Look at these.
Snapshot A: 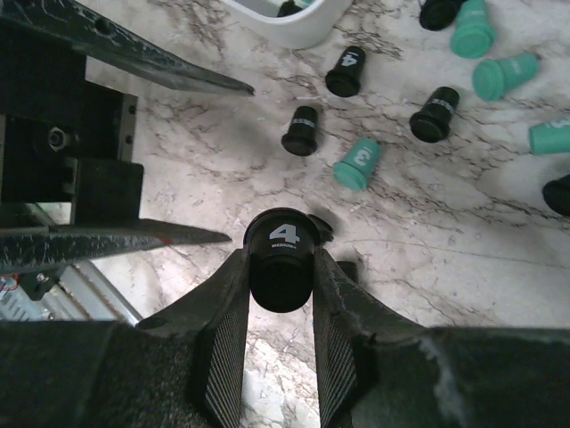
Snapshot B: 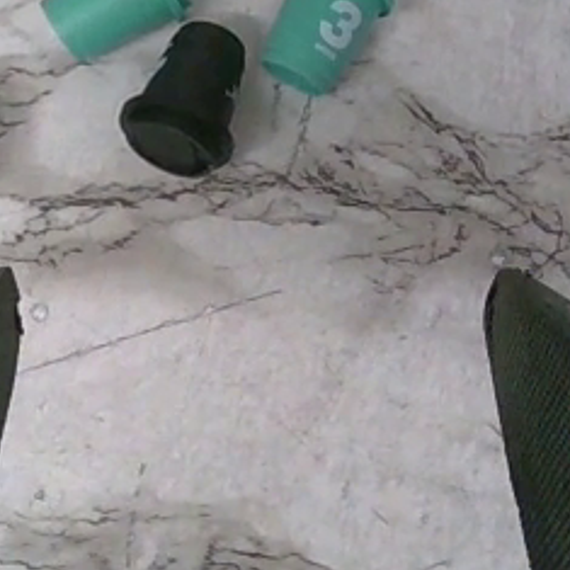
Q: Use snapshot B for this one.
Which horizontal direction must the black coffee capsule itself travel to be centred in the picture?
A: right
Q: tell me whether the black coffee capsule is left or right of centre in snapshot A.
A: right
